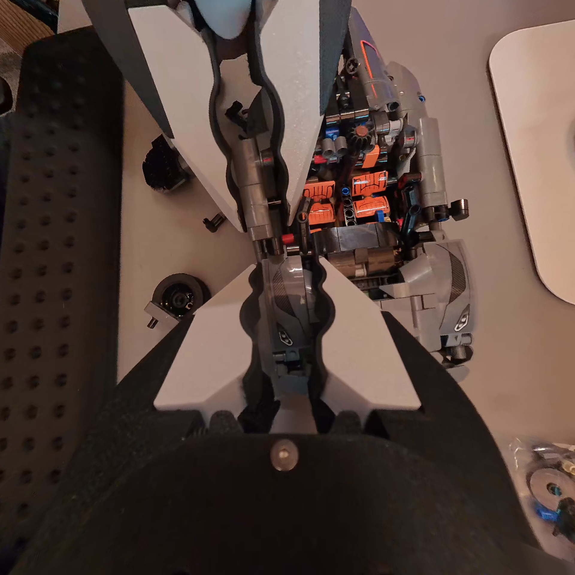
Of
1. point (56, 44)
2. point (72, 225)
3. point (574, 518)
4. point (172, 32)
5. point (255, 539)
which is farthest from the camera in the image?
point (56, 44)

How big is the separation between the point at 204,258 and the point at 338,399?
0.169m

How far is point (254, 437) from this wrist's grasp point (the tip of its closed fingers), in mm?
111

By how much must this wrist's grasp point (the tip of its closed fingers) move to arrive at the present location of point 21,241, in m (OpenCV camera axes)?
(-0.223, -0.024, 0.049)

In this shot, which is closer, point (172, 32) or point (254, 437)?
point (254, 437)

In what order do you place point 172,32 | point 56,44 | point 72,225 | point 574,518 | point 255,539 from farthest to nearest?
point 56,44 → point 72,225 → point 574,518 → point 172,32 → point 255,539

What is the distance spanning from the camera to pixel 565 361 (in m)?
0.162

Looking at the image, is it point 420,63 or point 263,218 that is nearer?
point 263,218

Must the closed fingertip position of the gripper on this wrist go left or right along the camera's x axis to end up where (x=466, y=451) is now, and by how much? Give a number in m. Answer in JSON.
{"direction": "right", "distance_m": 0.039}

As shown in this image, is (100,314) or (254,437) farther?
(100,314)

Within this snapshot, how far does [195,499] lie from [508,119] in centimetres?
29.3

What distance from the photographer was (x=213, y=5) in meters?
0.101

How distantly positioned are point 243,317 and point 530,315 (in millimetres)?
202

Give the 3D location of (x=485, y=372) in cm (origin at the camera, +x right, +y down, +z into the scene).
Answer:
(13.7, 5.9, 16.7)

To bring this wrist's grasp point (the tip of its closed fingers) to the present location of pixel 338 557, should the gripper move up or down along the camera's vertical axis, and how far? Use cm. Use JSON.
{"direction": "down", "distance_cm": 5.7}

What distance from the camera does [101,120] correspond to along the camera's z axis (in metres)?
0.218

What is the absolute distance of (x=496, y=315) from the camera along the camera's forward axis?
171 mm

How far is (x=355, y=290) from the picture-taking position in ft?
0.348

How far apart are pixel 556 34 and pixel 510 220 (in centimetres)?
16.1

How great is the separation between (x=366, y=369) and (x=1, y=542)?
285 millimetres

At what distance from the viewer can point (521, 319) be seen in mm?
169

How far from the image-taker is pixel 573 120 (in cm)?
18.2

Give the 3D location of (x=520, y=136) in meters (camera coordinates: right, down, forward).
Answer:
(0.179, -0.116, 0.185)

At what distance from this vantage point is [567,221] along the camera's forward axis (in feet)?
0.566

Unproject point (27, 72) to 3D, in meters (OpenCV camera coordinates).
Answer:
(-0.248, -0.205, 0.230)

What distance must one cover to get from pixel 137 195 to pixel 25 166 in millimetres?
98

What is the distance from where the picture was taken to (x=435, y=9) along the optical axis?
213 mm
